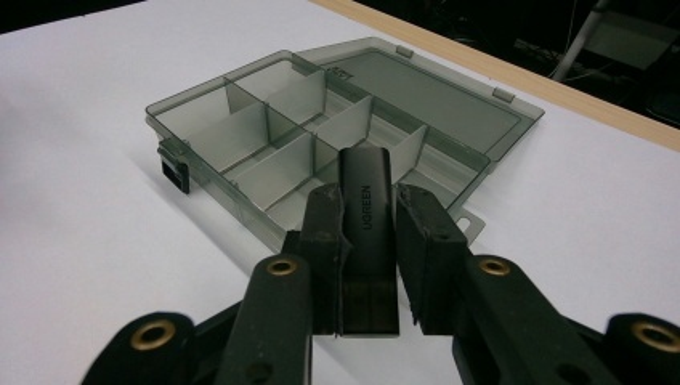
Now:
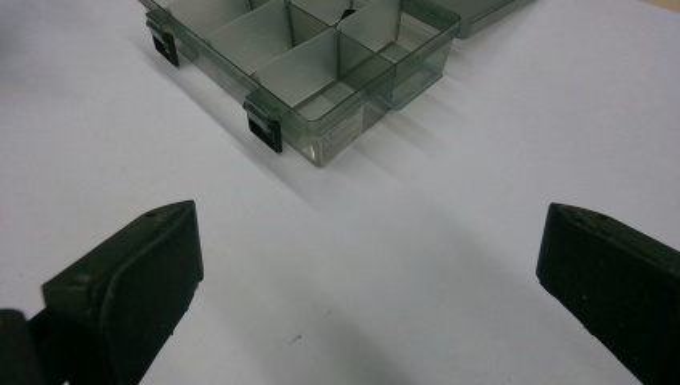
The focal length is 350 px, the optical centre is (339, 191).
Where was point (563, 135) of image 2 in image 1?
[597, 275]
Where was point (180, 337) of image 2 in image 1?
out of view
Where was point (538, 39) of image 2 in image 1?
[546, 166]
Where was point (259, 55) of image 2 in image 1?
[280, 186]
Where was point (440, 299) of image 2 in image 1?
out of view
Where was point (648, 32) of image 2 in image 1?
[639, 162]
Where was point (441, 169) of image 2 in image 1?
hidden
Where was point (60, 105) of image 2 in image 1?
[47, 241]
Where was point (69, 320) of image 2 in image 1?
on the gripper
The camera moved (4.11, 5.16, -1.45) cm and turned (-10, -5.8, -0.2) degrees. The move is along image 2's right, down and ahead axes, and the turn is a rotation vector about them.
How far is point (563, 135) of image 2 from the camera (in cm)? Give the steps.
Match in image 1: (597, 275)
Lens distortion: small
With the camera's turn undone = (597, 275) rotated by (10, 5.8, 0.2) degrees = (648, 218)
Shift in x = 648 - 563 = 85 px
Pixels from centre = 648 - 339 = 309 px
Depth = (focal length * move right - pixels from centre * move ahead) / shift = (350 * 4.11 - 309 * (-1.45)) / 85 = (1438.5 - (-448.05)) / 85 = 1886.55 / 85 = 22.2 cm
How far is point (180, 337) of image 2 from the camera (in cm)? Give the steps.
Match in image 1: out of view, so can't triangulate
Estimated depth ≈ 15.9 cm
